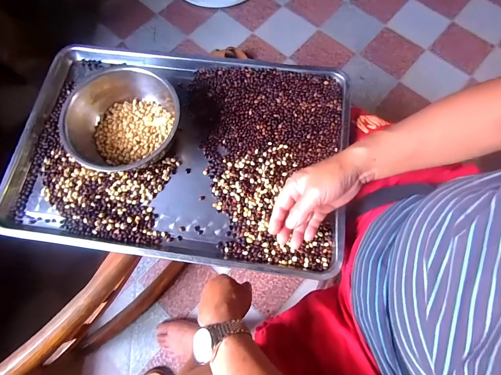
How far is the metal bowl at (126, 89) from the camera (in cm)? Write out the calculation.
Edge pixels: (58, 119), (179, 119)
Actual size ≈ 21.0 cm
Apparent size = 179 - 58 = 121 px
Focal length ≈ 260 px
Distance = focal length · actual size / apparent size = 260 · 21.0 / 121 = 45.1 cm
